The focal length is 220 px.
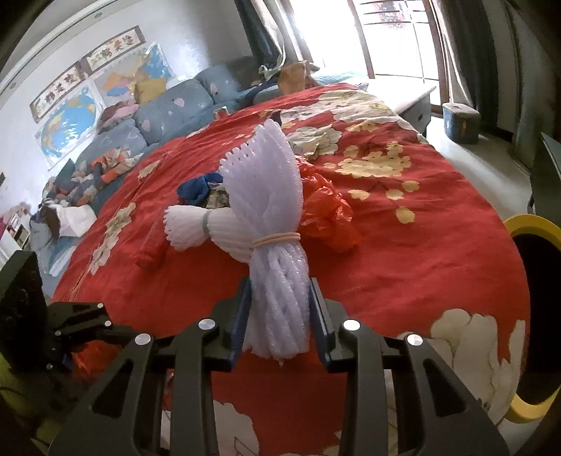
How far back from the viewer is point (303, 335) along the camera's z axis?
0.096 meters

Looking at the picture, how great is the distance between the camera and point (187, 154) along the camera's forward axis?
451 millimetres

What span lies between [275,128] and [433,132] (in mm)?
1778

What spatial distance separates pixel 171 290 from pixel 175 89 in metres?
2.851

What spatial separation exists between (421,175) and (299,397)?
21.2 cm

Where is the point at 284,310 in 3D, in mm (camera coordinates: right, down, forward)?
(3, 38, 99)

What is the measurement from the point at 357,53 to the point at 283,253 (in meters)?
2.602

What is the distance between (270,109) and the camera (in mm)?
490

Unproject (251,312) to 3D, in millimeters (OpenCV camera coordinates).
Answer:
(-15, 43, 108)

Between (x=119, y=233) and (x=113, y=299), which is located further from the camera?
(x=119, y=233)

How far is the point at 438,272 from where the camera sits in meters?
0.107

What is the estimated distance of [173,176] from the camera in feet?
1.290

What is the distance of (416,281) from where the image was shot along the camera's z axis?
11.0cm

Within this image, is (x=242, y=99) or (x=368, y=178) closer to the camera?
(x=368, y=178)

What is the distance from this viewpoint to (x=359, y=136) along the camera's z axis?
9.95 inches

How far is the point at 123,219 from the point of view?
373 millimetres

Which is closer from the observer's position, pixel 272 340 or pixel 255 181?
pixel 272 340
